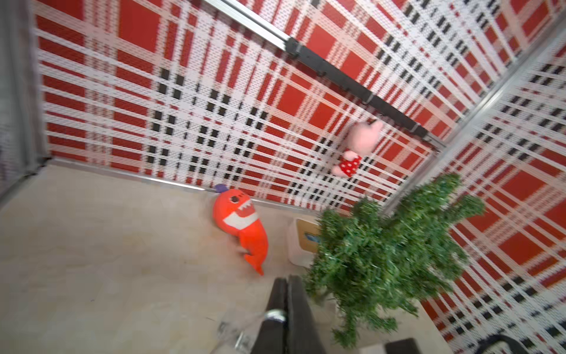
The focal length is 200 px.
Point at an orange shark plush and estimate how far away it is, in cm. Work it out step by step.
Position in the image: (234, 214)
Endpoints: (221, 184), (262, 275)
Size in pixels = √((262 - 221)² + (275 - 184)²) = 100 px
True size ≈ 24.6 cm
Depth = focal length · true size / size in pixels = 200 · 24.6 / 100 = 49.2 cm
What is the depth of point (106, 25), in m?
0.38
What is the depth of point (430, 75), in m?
0.62
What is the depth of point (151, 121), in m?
0.51
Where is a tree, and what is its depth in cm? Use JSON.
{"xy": [386, 261], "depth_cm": 32.4}
